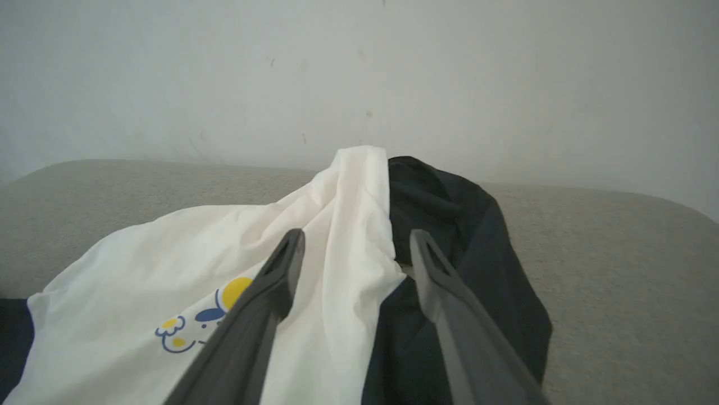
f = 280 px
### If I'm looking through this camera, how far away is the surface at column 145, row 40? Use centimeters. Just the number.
46.2

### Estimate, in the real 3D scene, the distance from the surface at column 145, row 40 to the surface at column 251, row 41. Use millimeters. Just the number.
208

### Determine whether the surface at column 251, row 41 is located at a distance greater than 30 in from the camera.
No

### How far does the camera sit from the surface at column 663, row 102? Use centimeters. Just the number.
33.6

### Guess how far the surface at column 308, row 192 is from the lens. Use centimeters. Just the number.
24.9

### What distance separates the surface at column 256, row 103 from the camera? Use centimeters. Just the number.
48.6

